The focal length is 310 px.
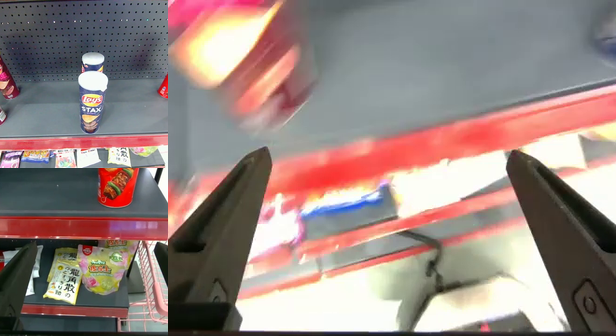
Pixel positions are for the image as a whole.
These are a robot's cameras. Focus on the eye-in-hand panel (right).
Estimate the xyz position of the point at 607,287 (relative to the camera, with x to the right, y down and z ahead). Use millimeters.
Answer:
(52, 29, 77)

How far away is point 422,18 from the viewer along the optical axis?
29.8 centimetres

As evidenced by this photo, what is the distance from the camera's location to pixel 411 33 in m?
0.29

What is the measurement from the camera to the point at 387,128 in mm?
245

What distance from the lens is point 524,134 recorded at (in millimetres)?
281

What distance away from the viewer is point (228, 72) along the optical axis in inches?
7.16

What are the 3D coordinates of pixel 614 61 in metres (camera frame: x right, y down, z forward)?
(0.203, -0.097, 0.295)

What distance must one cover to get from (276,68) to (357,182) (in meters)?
0.11

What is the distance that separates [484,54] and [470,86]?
4.0 centimetres

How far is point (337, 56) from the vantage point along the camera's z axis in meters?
0.27

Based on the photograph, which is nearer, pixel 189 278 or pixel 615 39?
pixel 189 278

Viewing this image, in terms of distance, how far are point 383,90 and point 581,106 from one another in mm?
173

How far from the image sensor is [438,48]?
28.4 centimetres

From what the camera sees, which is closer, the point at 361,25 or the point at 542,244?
the point at 542,244

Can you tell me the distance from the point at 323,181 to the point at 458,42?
0.586 ft

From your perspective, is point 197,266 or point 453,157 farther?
point 453,157

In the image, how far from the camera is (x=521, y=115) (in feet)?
0.87

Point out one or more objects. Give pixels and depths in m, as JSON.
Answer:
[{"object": "blurred maroon can", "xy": [243, 60], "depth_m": 0.176}]
